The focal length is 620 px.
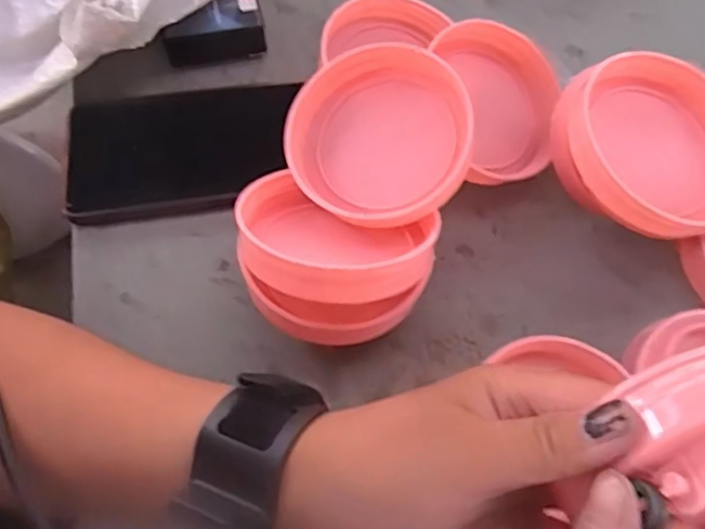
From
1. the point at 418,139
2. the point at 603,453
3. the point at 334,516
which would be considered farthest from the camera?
the point at 418,139

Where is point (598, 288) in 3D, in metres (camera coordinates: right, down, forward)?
(0.143, 0.013, 0.356)

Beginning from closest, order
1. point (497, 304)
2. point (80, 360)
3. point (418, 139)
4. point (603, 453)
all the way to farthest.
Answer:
point (603, 453) → point (80, 360) → point (418, 139) → point (497, 304)

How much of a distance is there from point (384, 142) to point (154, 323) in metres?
0.154

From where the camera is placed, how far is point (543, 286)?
0.356 m

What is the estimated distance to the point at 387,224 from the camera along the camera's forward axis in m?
0.317

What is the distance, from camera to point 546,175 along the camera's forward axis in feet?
1.209

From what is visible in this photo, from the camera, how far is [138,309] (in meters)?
0.341

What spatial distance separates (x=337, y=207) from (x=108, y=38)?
0.169m

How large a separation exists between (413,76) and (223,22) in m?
0.142

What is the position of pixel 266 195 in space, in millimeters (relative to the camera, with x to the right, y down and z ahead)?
(-44, -38, 329)

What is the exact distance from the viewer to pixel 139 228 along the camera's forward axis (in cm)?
35.7

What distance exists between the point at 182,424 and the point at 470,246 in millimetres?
188

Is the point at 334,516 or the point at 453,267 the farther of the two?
the point at 453,267

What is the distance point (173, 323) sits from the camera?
0.338 m

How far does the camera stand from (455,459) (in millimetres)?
199

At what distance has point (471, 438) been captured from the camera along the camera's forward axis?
0.200m

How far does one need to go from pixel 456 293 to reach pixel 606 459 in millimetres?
169

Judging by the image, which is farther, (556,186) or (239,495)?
(556,186)

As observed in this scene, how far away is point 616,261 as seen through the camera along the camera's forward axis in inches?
14.13

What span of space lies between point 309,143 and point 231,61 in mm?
105

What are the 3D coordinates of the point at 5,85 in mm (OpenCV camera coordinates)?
(-211, -111, 381)

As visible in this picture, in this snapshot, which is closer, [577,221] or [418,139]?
[418,139]
